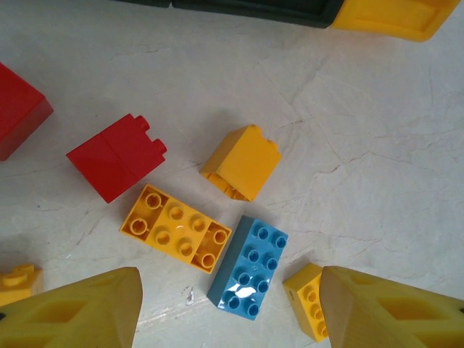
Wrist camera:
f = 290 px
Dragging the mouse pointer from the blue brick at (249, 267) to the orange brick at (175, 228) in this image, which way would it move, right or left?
left

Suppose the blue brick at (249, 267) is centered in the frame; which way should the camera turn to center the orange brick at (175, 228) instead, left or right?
left

